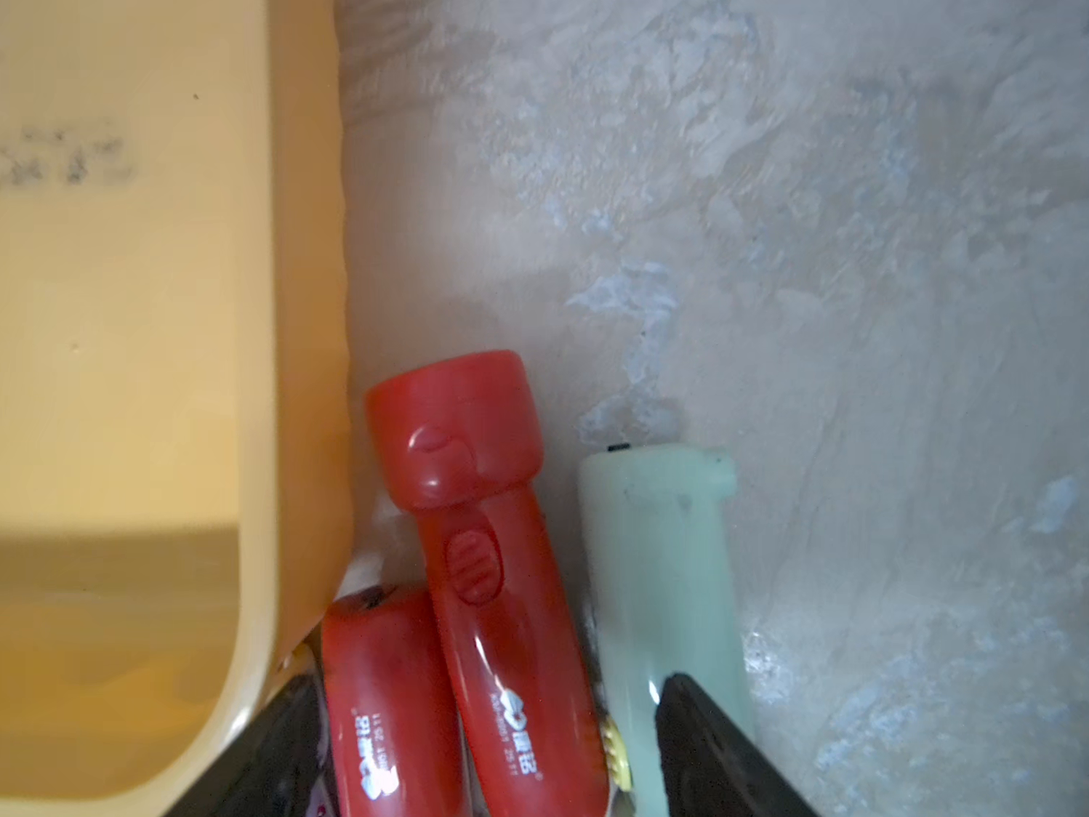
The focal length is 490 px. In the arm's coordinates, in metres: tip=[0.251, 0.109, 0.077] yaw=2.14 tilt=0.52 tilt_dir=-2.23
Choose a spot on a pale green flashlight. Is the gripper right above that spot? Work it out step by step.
Pale green flashlight: at (662, 565)
Where the gripper would land: (514, 652)
Offset right in the image ≈ 0.036 m
Offset up in the image ≈ 0.022 m
Image right, in the arm's axes = (cos(yaw), sin(yaw)) = (cos(2.14), sin(2.14)) = (-0.539, 0.842)
Image up, in the arm's axes = (-sin(yaw), cos(yaw)) = (-0.842, -0.539)
Move = offset right · image right + offset up · image up = 0.036 · (-0.539, 0.842) + 0.022 · (-0.842, -0.539) = (-0.038, 0.018) m
Goal = tip + move = (0.251, 0.109) + (-0.038, 0.018) = (0.213, 0.127) m
Distance to move = √((-0.038)² + 0.018²) = 0.042 m
Lined up (within 0.02 m)? 0.042 ≥ 0.02, so no
